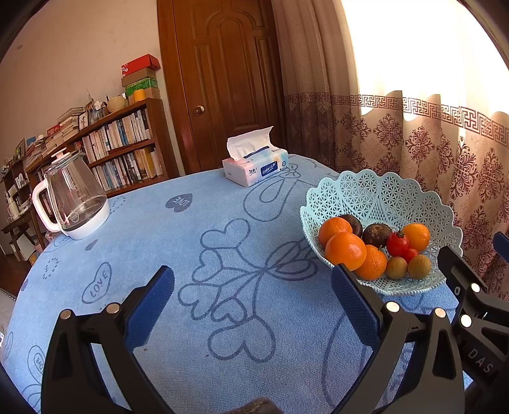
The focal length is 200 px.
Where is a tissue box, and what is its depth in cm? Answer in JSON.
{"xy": [256, 167], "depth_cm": 39.7}
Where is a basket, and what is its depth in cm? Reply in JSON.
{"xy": [381, 190], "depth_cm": 26.0}
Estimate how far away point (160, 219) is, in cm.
33.8
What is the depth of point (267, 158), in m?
0.41
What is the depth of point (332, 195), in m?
0.27
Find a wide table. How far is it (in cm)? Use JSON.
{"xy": [197, 254], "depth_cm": 25.2}
